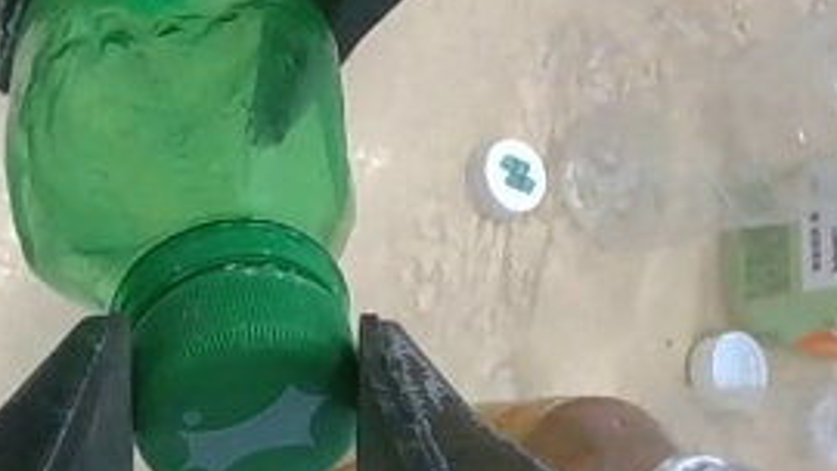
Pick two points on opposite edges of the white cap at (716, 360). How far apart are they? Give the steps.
Real size ≈ 3.3 cm
Edges: (689, 360), (767, 360)
Size in pixels = 767 - 689 = 78 px
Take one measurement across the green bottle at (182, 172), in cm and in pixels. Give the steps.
Real size ≈ 5.1 cm
Edges: (10, 176), (345, 170)
Size in pixels = sqrt((345 - 10)^2 + (176 - 170)^2) = 335 px
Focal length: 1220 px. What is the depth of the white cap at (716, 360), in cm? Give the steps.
Distance from the camera = focal length * real size / size in pixels = 1220 * 3.3 / 78 = 51.6 cm
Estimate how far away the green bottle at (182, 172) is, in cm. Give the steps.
Distance from the camera = focal length * real size / size in pixels = 1220 * 5.1 / 335 = 18.6 cm
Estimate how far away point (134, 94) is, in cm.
18.0
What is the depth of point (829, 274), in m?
0.473
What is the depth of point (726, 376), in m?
0.497
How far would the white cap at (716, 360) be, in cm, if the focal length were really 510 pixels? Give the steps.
Distance from the camera = focal length * real size / size in pixels = 510 * 3.3 / 78 = 21.6 cm
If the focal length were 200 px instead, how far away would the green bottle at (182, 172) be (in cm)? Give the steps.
Distance from the camera = focal length * real size / size in pixels = 200 * 5.1 / 335 = 3.0 cm
